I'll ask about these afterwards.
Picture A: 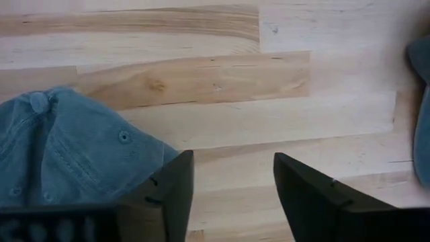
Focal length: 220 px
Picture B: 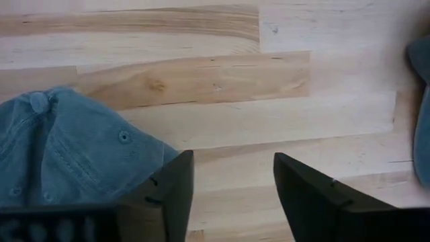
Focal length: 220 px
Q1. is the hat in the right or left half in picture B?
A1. Left

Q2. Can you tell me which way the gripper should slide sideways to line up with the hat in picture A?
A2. Left

